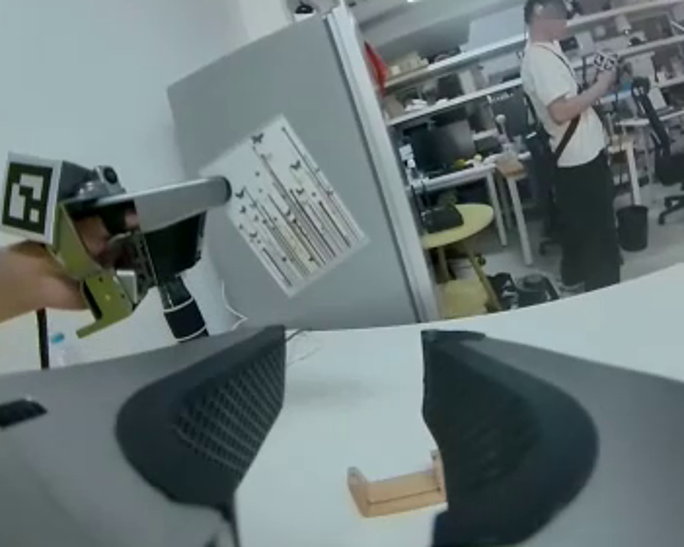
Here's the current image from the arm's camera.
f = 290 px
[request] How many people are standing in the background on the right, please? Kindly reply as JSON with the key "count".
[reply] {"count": 1}
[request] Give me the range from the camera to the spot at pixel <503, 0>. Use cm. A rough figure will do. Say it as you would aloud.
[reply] Two hundred twelve centimetres.
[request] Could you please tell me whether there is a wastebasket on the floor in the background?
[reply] Yes, there is a dark wastebasket on the floor in the background.
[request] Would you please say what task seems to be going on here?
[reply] The gripper seems to be reaching toward a small tan bracket-shaped object on the white table, perhaps to pick it up.
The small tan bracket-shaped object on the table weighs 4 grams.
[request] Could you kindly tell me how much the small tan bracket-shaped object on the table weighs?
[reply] The small tan bracket-shaped object weighs 4 grams.
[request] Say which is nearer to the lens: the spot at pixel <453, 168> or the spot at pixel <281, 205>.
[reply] The spot at pixel <281, 205>.
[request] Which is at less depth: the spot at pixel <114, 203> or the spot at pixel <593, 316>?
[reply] The spot at pixel <114, 203>.
